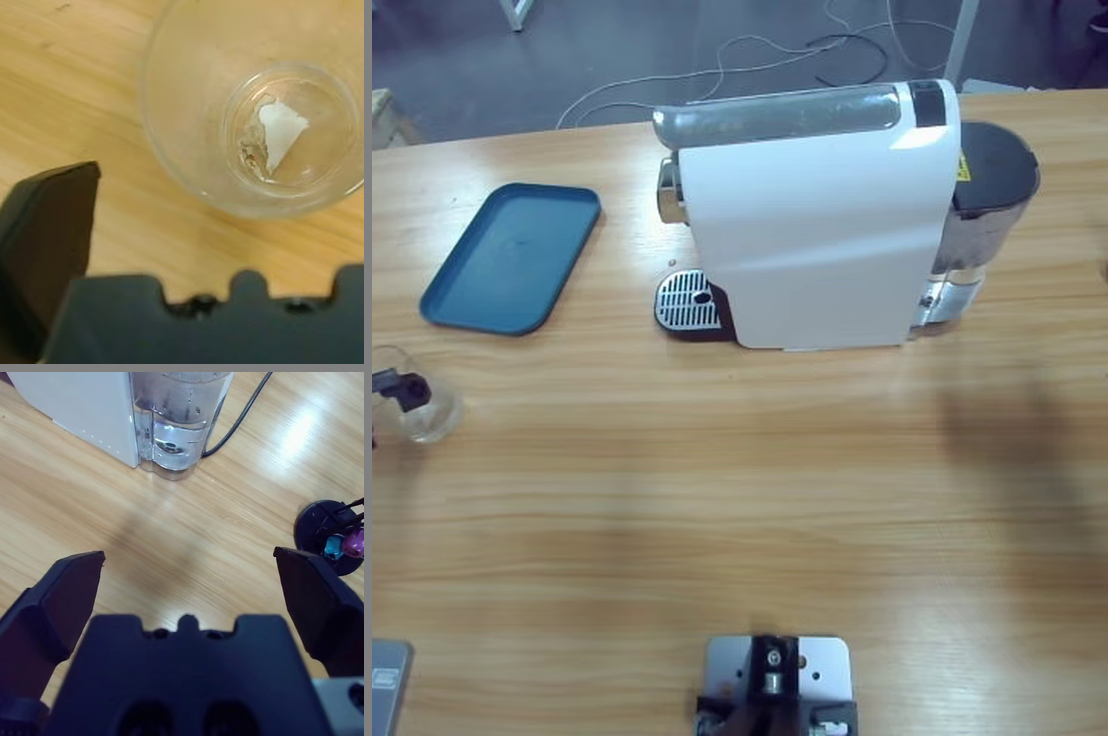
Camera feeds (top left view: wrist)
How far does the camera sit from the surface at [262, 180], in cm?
17

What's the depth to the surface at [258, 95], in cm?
18

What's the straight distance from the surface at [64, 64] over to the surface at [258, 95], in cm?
11

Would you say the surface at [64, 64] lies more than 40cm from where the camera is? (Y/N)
N.

